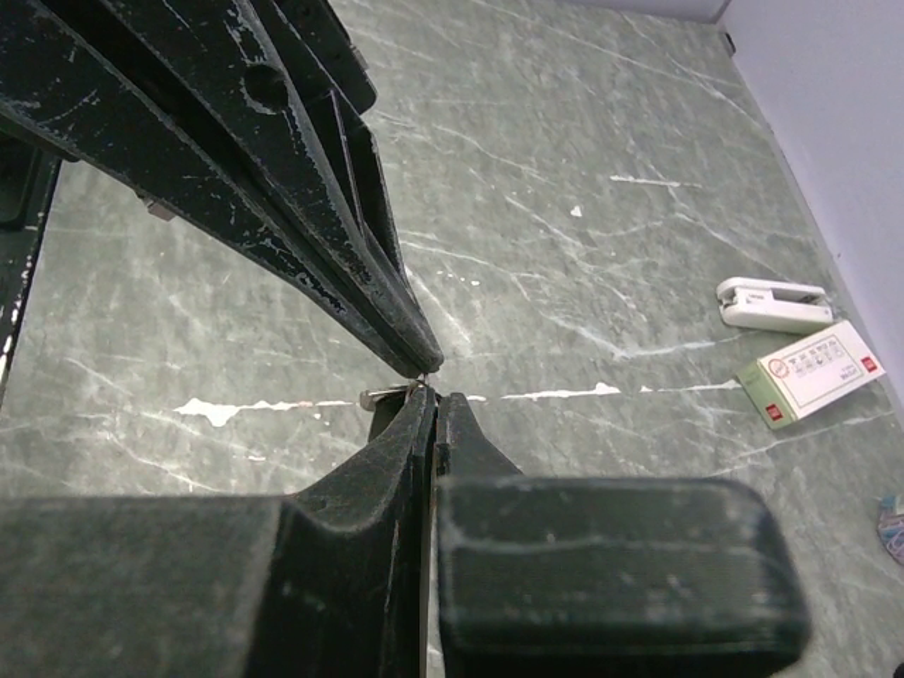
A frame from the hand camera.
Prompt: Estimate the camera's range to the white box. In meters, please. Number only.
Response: 0.450

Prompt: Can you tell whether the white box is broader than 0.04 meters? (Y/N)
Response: Y

